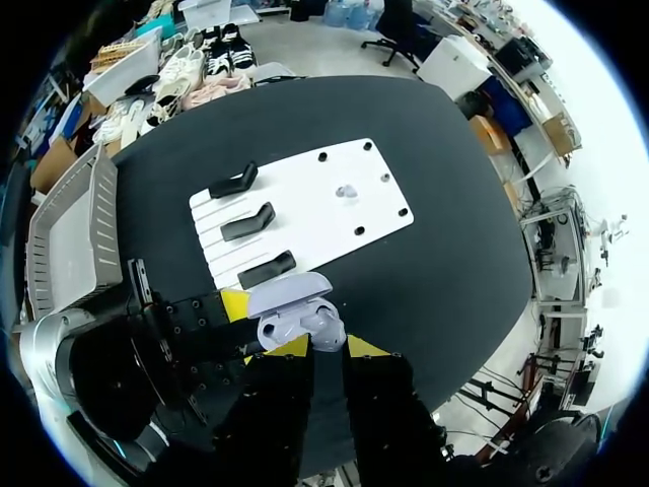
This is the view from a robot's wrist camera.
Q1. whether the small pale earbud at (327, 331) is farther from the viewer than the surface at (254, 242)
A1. Nope.

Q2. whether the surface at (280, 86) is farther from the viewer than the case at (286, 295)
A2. Yep.

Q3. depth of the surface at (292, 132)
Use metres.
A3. 0.298 metres.

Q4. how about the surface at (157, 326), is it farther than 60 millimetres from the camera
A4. Yep.

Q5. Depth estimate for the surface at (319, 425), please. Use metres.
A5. 0.251 metres.

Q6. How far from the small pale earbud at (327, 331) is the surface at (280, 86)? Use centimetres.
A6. 42.2 centimetres.

